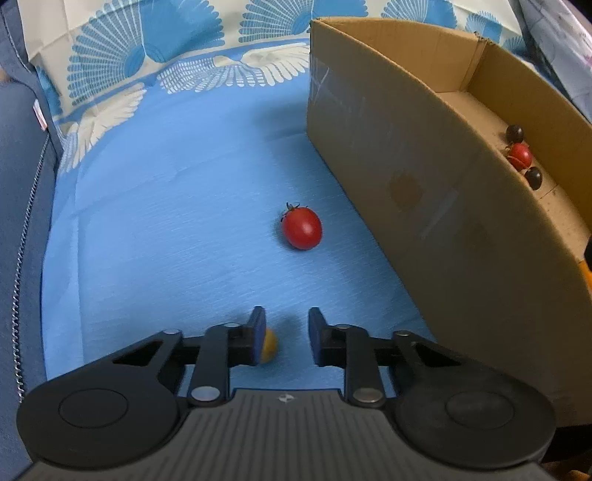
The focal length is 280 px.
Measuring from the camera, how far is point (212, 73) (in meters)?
0.356

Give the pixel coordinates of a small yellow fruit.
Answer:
(269, 345)

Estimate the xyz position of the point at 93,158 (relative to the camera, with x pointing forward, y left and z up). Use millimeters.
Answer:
(276, 253, 114)

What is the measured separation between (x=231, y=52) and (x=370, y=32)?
0.279 meters

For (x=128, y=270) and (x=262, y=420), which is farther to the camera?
(x=128, y=270)

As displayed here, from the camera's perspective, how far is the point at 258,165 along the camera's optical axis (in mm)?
266

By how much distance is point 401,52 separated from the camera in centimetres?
23.4

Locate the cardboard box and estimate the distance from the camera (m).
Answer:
[407,178], 0.157 m

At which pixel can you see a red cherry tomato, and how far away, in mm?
(302, 228), 210 mm

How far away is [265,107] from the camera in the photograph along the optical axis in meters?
0.309

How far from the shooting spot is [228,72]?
13.93 inches

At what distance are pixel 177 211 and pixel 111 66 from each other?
0.318 meters

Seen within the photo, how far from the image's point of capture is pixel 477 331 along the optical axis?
13.7 centimetres

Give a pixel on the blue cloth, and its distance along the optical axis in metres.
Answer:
(167,222), 0.235 metres

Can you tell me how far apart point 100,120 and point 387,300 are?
46.7 cm

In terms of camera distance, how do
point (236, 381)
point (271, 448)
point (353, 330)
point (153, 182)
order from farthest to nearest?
1. point (153, 182)
2. point (236, 381)
3. point (353, 330)
4. point (271, 448)

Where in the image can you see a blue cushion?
[19,207]

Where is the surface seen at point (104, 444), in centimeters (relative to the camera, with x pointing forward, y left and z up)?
(3.6, 3.8, -4.1)

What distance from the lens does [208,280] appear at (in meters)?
0.210

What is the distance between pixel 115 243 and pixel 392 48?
0.349m

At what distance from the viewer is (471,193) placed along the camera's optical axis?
11.4 centimetres

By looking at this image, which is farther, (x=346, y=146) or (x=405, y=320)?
(x=346, y=146)
